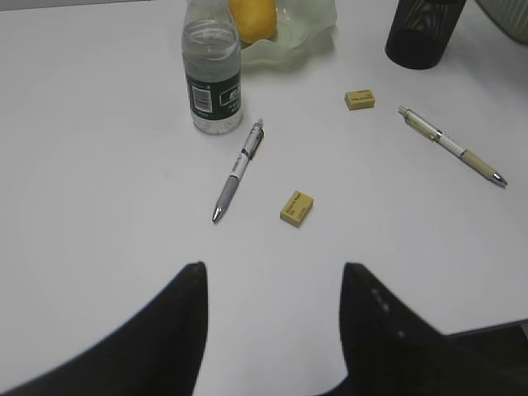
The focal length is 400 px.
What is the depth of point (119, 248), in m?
0.382
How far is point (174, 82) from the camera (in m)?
0.530
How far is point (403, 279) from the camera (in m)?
0.369
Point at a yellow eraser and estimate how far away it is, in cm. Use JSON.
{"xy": [299, 204], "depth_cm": 40.4}
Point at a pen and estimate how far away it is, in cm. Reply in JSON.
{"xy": [415, 121], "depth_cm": 48.3}
